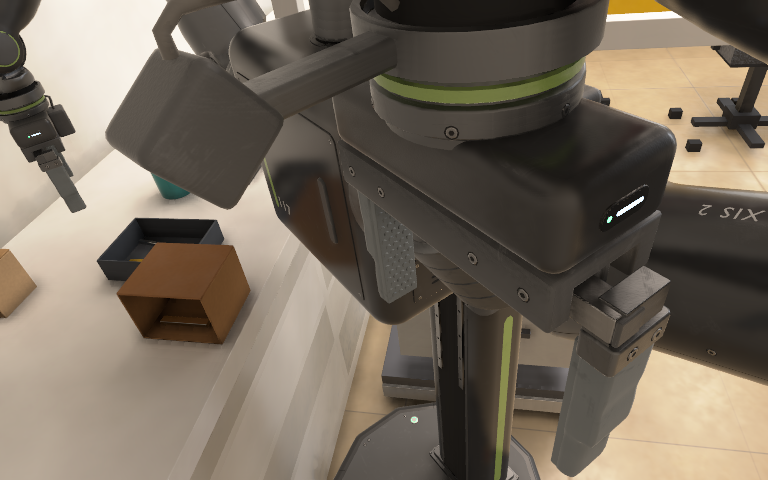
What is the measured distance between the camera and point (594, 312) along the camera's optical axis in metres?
0.137

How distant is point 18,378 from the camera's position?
2.572 feet

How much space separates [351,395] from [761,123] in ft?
8.469

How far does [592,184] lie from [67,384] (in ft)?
2.837

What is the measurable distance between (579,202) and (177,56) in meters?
0.091

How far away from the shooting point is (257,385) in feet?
3.391

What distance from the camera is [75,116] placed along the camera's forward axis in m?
1.332

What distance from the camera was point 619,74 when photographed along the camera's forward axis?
11.456 ft

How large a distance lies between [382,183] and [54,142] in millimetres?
668

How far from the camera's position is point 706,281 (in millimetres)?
210

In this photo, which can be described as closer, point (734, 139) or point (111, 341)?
point (111, 341)

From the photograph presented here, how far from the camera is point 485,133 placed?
0.132 meters

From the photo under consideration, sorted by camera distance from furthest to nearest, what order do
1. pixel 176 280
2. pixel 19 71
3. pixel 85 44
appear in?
pixel 85 44 → pixel 176 280 → pixel 19 71

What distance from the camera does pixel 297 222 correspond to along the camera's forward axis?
2.027 ft

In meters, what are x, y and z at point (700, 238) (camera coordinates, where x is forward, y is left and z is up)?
(0.217, -0.135, 0.001)

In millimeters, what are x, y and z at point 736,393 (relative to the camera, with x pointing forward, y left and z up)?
(1592, -1106, -482)

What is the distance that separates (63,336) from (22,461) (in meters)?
0.224

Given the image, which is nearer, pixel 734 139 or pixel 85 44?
pixel 85 44

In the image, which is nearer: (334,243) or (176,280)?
(334,243)

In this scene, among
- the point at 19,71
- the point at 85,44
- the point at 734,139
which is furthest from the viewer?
the point at 734,139

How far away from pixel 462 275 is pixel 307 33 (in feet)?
1.042

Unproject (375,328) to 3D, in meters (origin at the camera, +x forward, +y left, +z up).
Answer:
(1.955, 0.033, -0.341)

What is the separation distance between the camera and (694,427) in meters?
1.522
